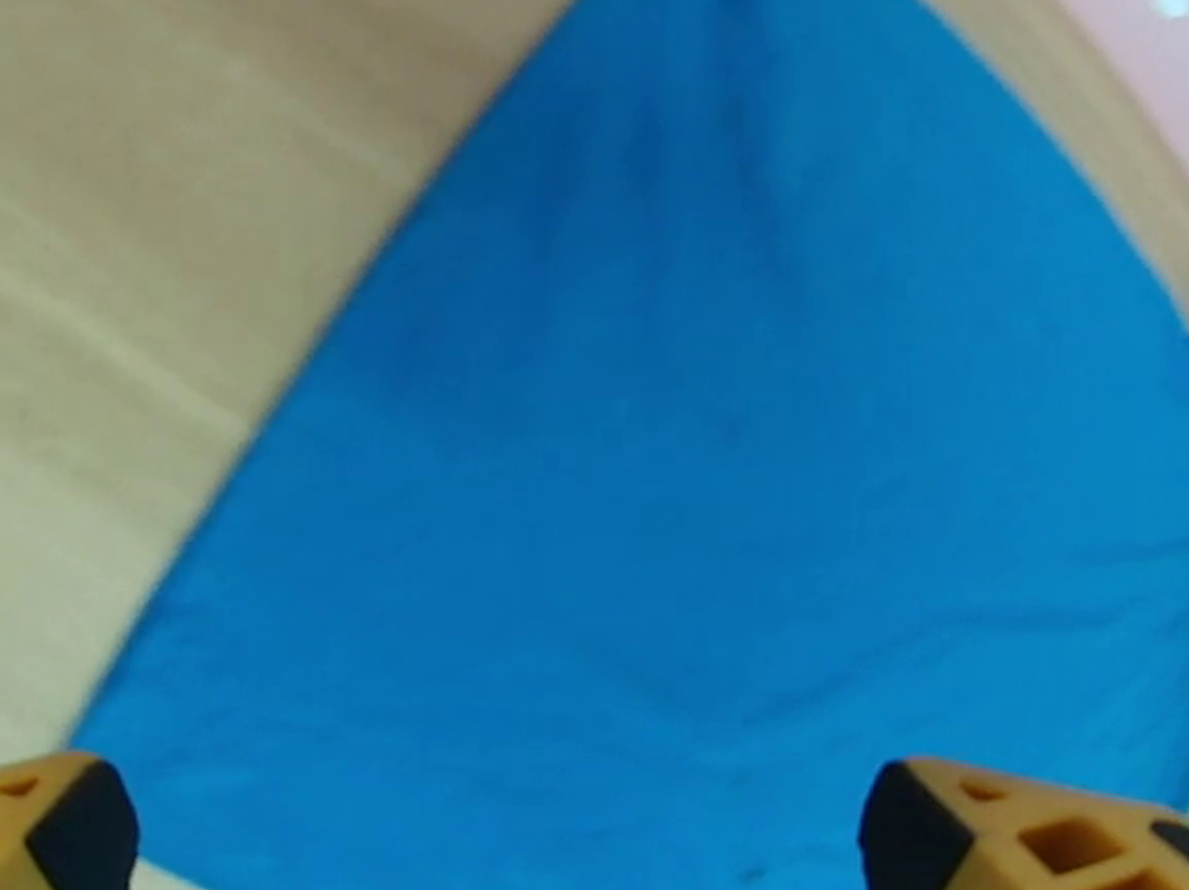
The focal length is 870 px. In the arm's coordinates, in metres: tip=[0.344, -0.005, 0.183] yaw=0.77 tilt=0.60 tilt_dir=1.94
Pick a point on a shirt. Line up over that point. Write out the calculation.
Shirt: at (726, 433)
Spot straight below the gripper: (345, 588)
Error right in the image ≈ 0.129 m
Error up in the image ≈ 0.049 m
Image right, in the arm's axes = (cos(yaw), sin(yaw)) = (cos(0.77), sin(0.77)) = (0.718, 0.696)
Image up, in the arm's axes = (-sin(yaw), cos(yaw)) = (-0.696, 0.718)
Move = error right × image right + error up × image up = 0.129 × (0.718, 0.696) + 0.049 × (-0.696, 0.718) = (0.059, 0.125) m
Target = tip + move = (0.344, -0.005) + (0.059, 0.125) = (0.403, 0.120) m
Distance to move = √(0.059² + 0.125²) = 0.138 m
Lined up already (within 0.02 m)? 0.138 ≥ 0.02, so no
